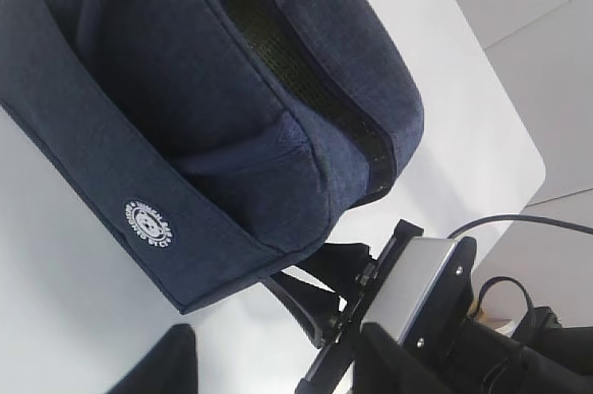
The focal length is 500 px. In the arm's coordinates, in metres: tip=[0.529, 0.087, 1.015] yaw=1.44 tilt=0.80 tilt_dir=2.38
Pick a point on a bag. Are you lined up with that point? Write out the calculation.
Bag: at (196, 132)
Where the gripper would land if lowered straight down: (69, 361)
Offset right in the image ≈ 0.022 m
Offset up in the image ≈ 0.112 m
Image right, in the arm's axes = (cos(yaw), sin(yaw)) = (cos(1.44), sin(1.44)) = (0.130, 0.991)
Image up, in the arm's axes = (-sin(yaw), cos(yaw)) = (-0.991, 0.130)
Move = offset right * image right + offset up * image up = 0.022 * (0.130, 0.991) + 0.112 * (-0.991, 0.130) = (-0.108, 0.036) m
New position = tip + move = (0.529, 0.087) + (-0.108, 0.036) = (0.421, 0.123) m
Distance to move = sqrt((-0.108)^2 + 0.036^2) = 0.114 m
Lined up (within 0.02 m)? 0.114 >= 0.02, so no
